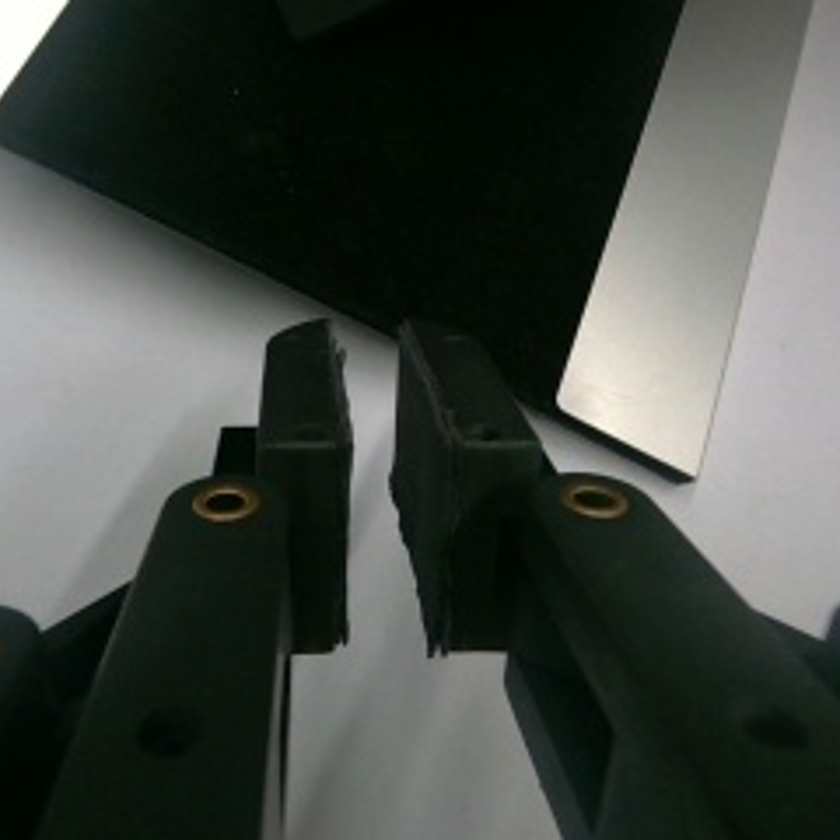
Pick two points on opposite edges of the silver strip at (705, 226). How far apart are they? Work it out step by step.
Physical size ≈ 2.9 cm
Edge pixels: (619, 205), (755, 239)
Size in pixels = √((755 - 619)² + (239 - 205)²) = 140 px
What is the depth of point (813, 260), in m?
0.15
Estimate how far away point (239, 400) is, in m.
0.13
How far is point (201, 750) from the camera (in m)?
0.05
